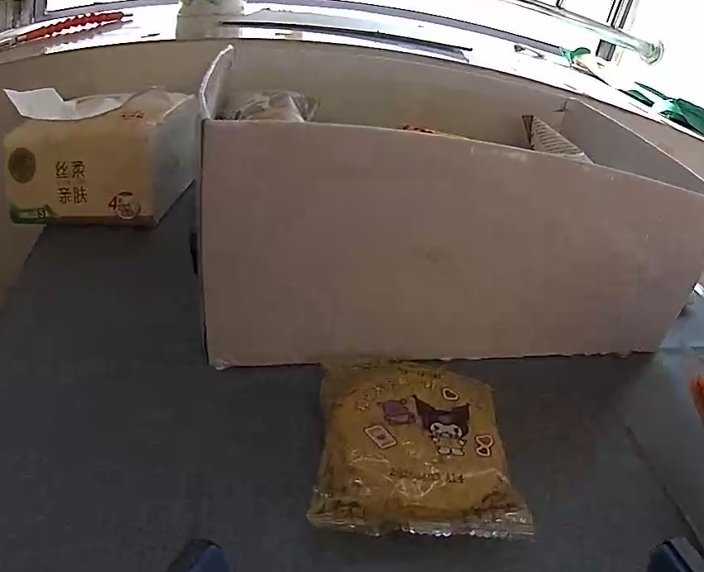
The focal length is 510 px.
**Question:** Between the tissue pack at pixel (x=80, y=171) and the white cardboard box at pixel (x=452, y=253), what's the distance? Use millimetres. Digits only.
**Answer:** 264

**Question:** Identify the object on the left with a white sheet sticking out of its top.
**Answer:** It is a pack of tissues.

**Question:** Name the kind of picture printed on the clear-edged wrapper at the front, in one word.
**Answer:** Cartoon

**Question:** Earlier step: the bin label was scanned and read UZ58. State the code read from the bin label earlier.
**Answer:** UZ58

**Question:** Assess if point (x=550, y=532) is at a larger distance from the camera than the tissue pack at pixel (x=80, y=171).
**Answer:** No.

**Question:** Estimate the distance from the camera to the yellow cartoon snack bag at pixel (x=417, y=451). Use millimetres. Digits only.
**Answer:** 190

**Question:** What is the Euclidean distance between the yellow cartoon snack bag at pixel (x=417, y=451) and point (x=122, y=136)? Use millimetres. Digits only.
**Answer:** 272

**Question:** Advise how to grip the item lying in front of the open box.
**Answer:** Gently, to avoid crushing it.

